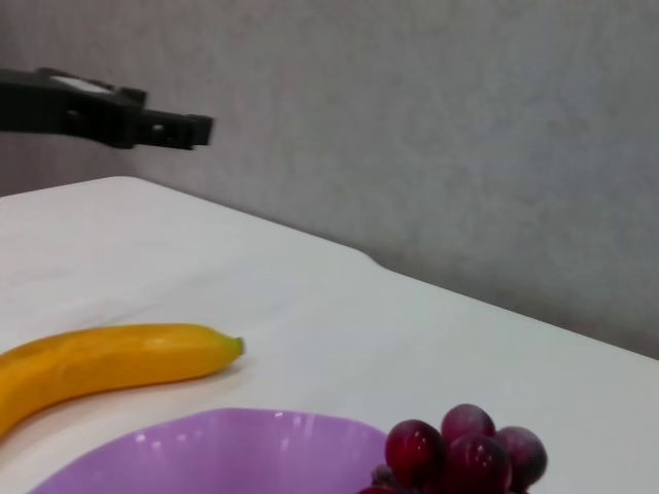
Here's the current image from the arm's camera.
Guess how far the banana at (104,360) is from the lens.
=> About 41.9 cm.
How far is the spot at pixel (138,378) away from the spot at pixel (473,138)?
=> About 37.8 cm.
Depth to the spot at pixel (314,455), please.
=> About 36.4 cm.
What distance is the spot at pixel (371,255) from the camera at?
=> About 71.7 cm.
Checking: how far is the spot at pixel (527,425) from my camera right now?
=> About 43.2 cm.
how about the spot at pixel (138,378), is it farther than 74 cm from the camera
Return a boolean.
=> False
